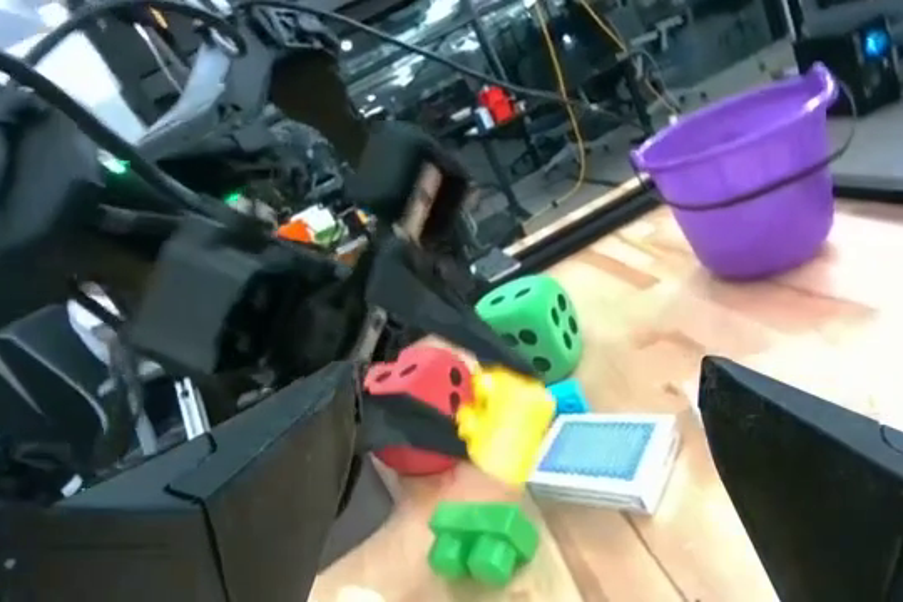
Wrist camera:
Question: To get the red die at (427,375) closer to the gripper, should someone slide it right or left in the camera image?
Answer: Right

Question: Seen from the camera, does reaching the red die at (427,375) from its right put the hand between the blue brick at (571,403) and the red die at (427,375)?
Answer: Yes

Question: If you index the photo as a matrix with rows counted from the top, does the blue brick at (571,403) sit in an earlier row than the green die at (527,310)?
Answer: No

